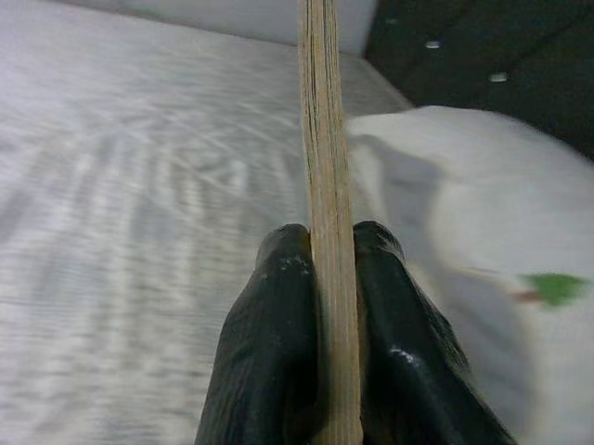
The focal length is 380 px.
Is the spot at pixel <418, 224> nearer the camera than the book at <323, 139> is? no
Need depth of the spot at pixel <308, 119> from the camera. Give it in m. About 0.089 m.
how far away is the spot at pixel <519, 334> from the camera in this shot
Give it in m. 0.339 m from the camera.
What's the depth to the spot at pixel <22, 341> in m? The camera is 0.327 m from the spot at pixel <22, 341>.
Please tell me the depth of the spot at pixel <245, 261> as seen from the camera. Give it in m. Maybe 0.459 m.
